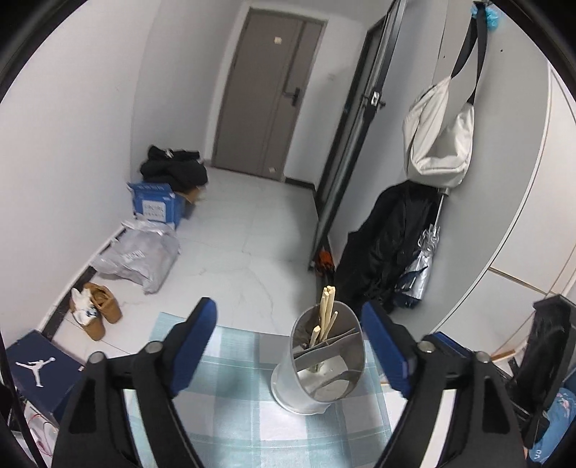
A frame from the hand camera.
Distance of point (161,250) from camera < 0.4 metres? no
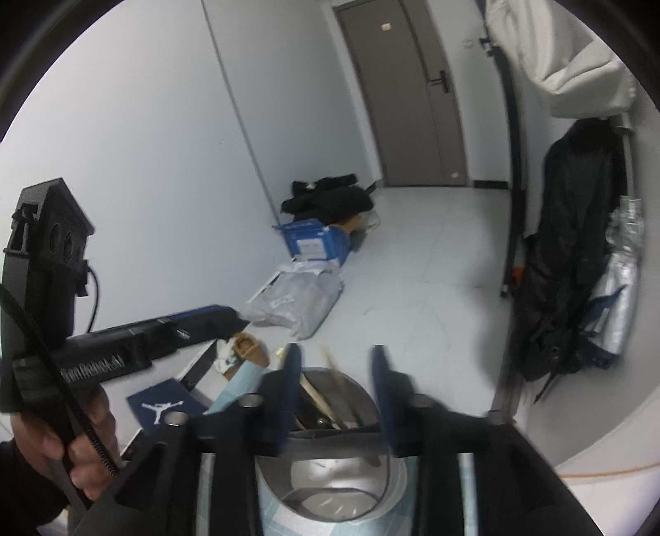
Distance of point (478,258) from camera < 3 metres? yes
